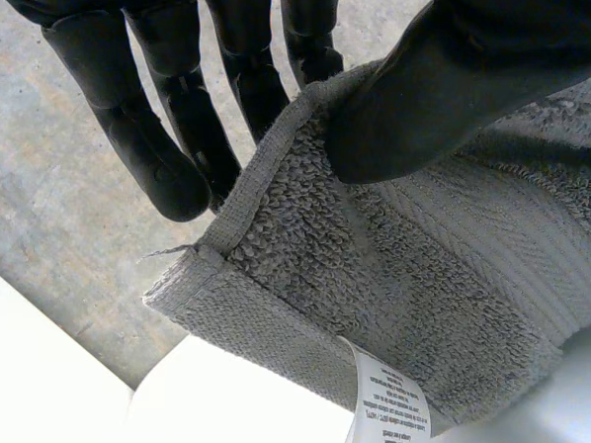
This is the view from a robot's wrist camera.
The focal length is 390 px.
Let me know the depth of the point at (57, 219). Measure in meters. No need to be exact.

Close to 0.64m.

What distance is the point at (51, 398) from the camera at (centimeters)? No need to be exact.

Its depth is about 52cm.

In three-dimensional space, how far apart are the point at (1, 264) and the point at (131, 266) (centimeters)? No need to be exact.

Approximately 20cm.

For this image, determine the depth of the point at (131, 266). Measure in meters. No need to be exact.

0.68m.

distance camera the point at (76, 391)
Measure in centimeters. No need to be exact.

Close to 57cm.

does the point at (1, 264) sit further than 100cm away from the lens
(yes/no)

No

